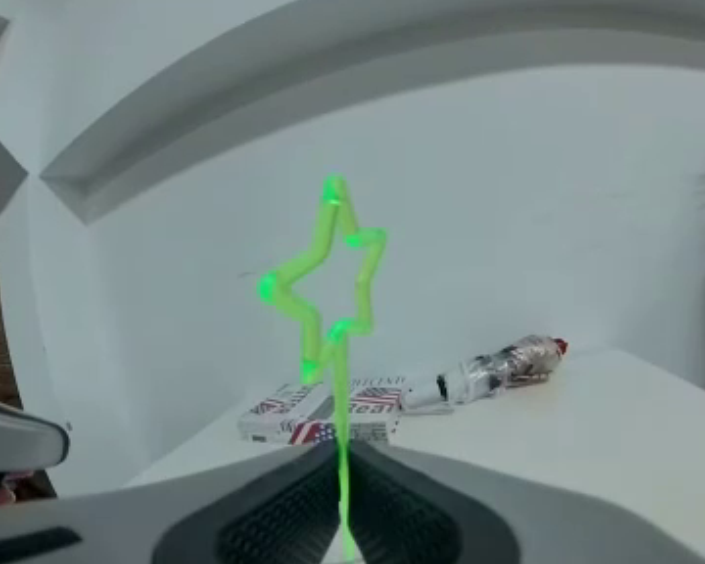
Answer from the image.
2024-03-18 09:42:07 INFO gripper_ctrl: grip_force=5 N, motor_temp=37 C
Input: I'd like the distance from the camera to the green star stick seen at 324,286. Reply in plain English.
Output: The green star stick seen at 324,286 has a depth from the camera of 58.6 cm.
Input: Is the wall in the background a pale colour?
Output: Yes, it is
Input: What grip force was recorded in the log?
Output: 5 N
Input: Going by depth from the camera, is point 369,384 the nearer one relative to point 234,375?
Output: yep
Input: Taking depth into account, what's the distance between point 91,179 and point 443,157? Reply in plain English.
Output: The distance separating point 91,179 and point 443,157 is roughly 104.9 cm.
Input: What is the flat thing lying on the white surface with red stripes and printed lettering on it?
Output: It looks like a box or a thick book with printed lettering and a flag-like design.
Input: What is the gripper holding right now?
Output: A green star-shaped stick
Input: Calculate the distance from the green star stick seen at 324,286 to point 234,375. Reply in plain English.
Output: Between the green star stick seen at 324,286 and point 234,375, the distance is 30.8 cm.
